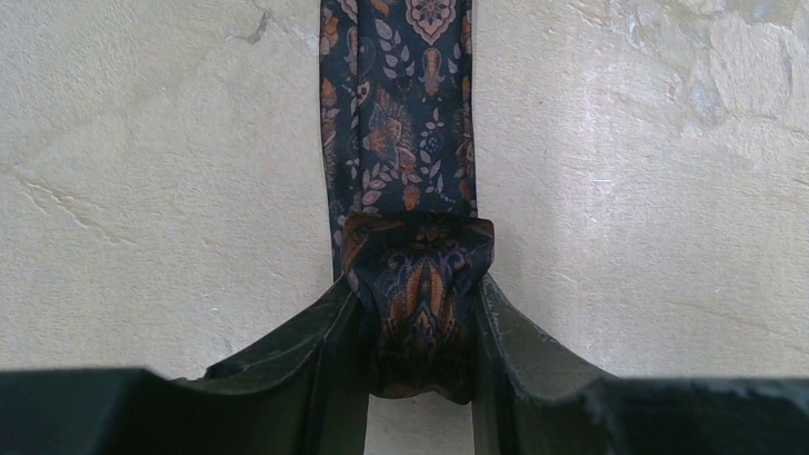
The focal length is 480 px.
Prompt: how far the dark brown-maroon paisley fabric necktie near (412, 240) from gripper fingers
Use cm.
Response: 2.6

